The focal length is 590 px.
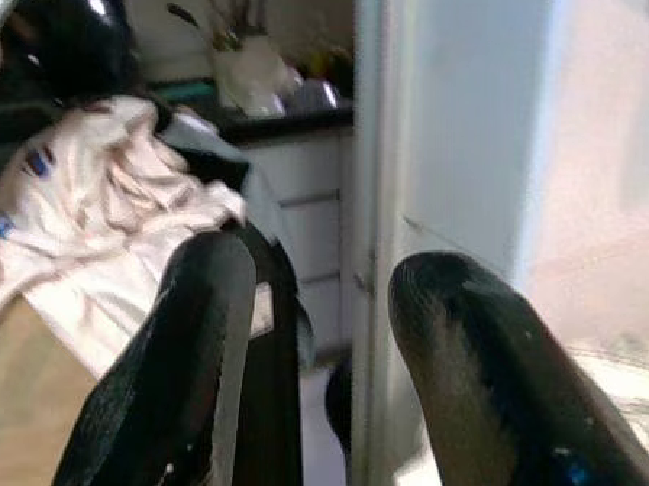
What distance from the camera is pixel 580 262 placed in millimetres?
479

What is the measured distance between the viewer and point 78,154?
0.536m

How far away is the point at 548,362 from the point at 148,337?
47 millimetres

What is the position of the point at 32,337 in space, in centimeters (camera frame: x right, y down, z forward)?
(-25.5, 8.2, 48.8)

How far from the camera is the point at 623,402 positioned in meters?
0.400

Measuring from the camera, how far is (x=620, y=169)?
1.517ft

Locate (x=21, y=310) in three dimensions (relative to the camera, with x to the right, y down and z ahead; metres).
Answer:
(-0.260, 0.057, 0.477)

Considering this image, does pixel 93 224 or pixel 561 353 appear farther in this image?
pixel 93 224

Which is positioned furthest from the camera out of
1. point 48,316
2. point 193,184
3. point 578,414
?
point 193,184

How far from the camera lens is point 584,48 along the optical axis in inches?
15.53

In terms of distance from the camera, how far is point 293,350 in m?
0.667

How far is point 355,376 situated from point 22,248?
0.386 metres

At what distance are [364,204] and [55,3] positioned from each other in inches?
19.38

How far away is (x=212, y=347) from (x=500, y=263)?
417 millimetres

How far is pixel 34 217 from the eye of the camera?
0.496 metres

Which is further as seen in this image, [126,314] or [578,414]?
[126,314]

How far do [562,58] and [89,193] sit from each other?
40.7 centimetres

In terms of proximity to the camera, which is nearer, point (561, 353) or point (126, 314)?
point (561, 353)

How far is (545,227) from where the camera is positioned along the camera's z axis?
441 millimetres

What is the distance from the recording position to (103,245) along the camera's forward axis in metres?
0.518

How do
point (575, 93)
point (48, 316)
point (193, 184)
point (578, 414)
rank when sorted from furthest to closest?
point (193, 184), point (48, 316), point (575, 93), point (578, 414)

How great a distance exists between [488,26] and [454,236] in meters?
0.168

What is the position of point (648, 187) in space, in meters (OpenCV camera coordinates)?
(0.258, -0.045, 0.489)
